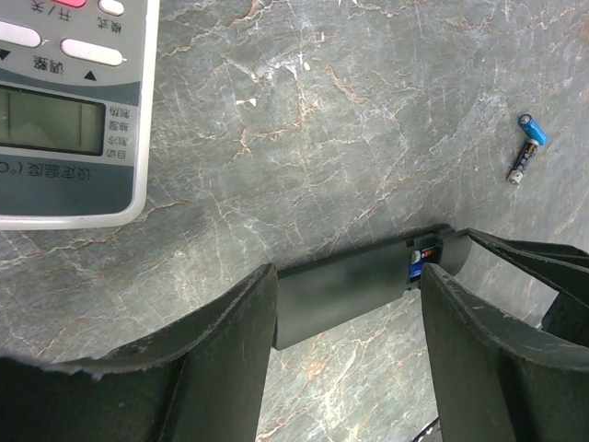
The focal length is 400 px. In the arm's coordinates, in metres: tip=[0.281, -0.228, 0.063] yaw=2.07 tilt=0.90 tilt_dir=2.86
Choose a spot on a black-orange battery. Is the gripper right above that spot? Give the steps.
Black-orange battery: at (529, 149)
Spot straight below the gripper: (271, 237)
Error right in the picture ≈ 0.244 m
Error up in the picture ≈ 0.023 m
Picture right, in the arm's axes = (cos(yaw), sin(yaw)) = (cos(2.07), sin(2.07)) = (-0.479, 0.878)
Picture up, in the arm's axes = (-sin(yaw), cos(yaw)) = (-0.878, -0.479)
Move = error right · picture right + error up · picture up = 0.244 · (-0.479, 0.878) + 0.023 · (-0.878, -0.479) = (-0.137, 0.203) m
Target = tip + move = (0.281, -0.228) + (-0.137, 0.203) = (0.144, -0.025) m
Length of the move = √((-0.137)² + 0.203²) = 0.245 m
Lined up (within 0.02 m)? 0.245 ≥ 0.02, so no
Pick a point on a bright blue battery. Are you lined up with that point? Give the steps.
Bright blue battery: at (526, 123)
Spot straight below the gripper: (271, 237)
Error right in the picture ≈ 0.233 m
Error up in the picture ≈ 0.045 m
Picture right, in the arm's axes = (cos(yaw), sin(yaw)) = (cos(2.07), sin(2.07)) = (-0.479, 0.878)
Picture up, in the arm's axes = (-sin(yaw), cos(yaw)) = (-0.878, -0.479)
Move = error right · picture right + error up · picture up = 0.233 · (-0.479, 0.878) + 0.045 · (-0.878, -0.479) = (-0.151, 0.183) m
Target = tip + move = (0.281, -0.228) + (-0.151, 0.183) = (0.130, -0.045) m
Length of the move = √((-0.151)² + 0.183²) = 0.237 m
Lined up (within 0.02 m)? 0.237 ≥ 0.02, so no
